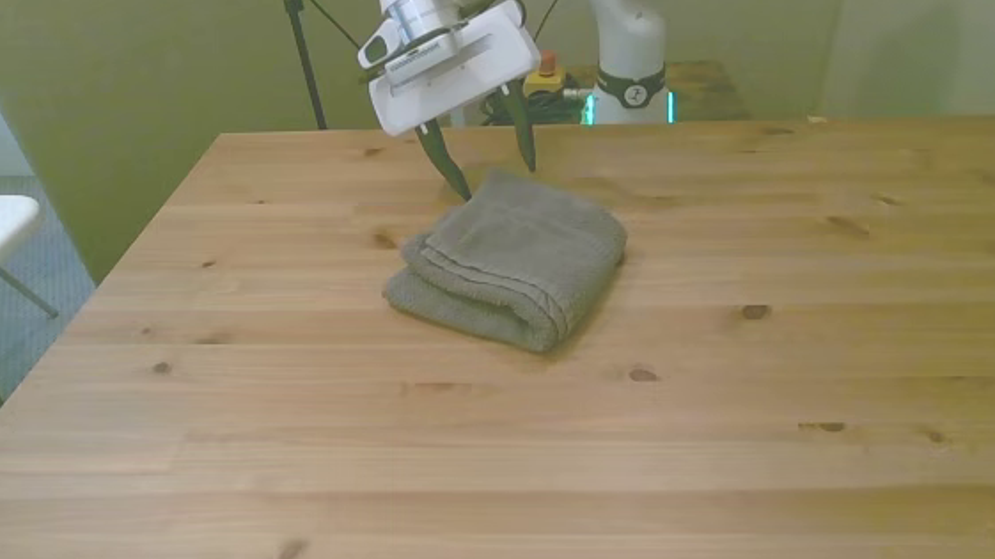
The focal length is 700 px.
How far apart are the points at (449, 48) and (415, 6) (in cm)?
5.8
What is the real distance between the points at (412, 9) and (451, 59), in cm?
6.7
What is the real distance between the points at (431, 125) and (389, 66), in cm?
8.0
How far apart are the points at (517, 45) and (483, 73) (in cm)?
4.9
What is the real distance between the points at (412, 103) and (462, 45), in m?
0.089
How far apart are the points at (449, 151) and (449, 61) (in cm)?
10.6
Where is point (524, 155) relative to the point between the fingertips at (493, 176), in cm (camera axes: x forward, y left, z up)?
-2.8, -3.4, 2.3
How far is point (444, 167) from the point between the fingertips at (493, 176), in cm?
5.8
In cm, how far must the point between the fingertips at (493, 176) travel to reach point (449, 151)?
6.1
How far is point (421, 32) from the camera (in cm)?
74.0
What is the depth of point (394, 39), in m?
0.755
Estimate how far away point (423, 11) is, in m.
0.738
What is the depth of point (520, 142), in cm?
76.2
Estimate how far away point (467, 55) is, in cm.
75.6
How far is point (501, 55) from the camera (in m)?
0.744
